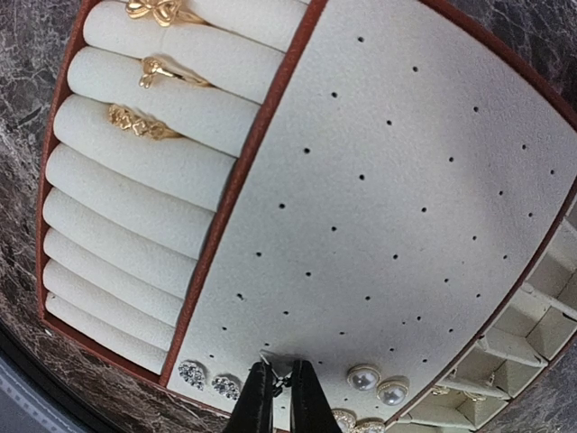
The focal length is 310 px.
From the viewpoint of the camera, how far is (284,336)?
8.8 cm

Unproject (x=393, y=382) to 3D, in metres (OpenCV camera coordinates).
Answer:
(0.039, 0.057, 0.091)

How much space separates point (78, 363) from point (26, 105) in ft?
0.47

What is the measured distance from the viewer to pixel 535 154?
0.06 metres

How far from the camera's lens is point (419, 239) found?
0.244 feet

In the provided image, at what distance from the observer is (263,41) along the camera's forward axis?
0.06 m

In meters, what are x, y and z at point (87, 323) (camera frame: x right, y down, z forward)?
(-0.074, 0.041, 0.099)

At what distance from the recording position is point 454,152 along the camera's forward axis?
66mm

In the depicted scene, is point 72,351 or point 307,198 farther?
point 72,351

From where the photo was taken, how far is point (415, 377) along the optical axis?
91 millimetres

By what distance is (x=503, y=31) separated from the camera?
7.1 centimetres

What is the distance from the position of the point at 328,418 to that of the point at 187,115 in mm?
79

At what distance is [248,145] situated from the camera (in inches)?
2.78

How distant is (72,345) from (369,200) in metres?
0.17

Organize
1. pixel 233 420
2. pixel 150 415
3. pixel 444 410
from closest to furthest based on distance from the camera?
pixel 233 420, pixel 444 410, pixel 150 415

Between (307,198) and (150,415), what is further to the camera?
(150,415)

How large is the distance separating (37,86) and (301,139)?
0.357ft
